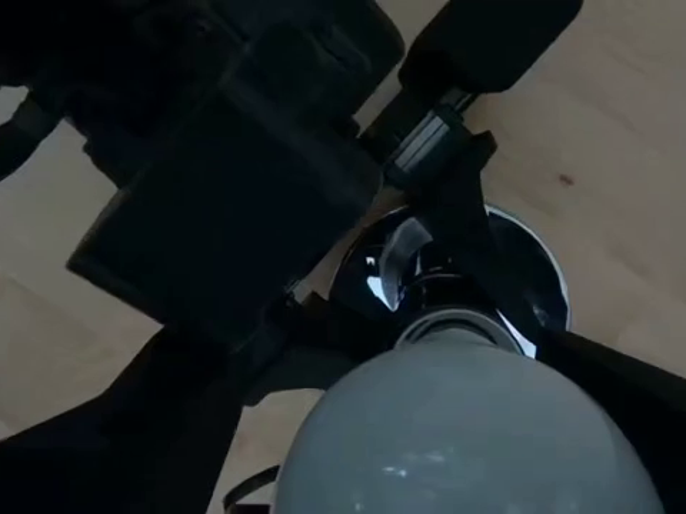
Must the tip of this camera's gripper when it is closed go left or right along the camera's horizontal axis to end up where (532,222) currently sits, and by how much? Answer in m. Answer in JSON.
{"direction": "right", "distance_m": 0.069}

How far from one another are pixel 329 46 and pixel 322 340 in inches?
3.74

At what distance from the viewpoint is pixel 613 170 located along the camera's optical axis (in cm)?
18.7

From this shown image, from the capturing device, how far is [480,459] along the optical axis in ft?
0.198

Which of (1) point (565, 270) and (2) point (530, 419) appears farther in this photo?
(1) point (565, 270)

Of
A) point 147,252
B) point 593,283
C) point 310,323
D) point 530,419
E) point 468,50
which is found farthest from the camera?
point 593,283

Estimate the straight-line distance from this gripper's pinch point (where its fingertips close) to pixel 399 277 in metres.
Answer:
0.082

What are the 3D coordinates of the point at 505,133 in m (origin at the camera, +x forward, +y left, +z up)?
(0.192, -0.068, 0.052)

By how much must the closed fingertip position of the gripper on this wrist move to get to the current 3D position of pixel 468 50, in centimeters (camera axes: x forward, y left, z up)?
(0.6, -1.9, 7.1)

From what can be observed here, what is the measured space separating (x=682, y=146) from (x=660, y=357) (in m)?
0.090

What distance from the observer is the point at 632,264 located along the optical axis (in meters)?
0.193

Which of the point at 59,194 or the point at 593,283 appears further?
the point at 59,194

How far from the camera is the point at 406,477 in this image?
6.1cm

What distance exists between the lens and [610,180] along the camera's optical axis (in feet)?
0.615

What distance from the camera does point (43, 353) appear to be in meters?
0.264

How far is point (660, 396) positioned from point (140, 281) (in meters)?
0.088

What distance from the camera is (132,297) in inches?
3.39

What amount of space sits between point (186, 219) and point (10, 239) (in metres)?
0.229

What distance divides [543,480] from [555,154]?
0.161 metres

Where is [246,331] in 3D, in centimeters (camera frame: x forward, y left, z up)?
(9.0, 1.9, -1.5)

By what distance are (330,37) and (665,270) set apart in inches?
7.10

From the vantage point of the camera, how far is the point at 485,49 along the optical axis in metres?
0.115

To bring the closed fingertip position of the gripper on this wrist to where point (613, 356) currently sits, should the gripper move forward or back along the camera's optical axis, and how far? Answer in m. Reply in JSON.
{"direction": "back", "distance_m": 0.025}

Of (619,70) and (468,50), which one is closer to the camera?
(468,50)

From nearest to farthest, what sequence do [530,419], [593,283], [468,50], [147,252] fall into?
[530,419], [147,252], [468,50], [593,283]

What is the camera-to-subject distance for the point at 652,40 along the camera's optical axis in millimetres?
174

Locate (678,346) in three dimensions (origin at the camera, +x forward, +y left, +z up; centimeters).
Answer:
(19.6, -14.5, -3.9)
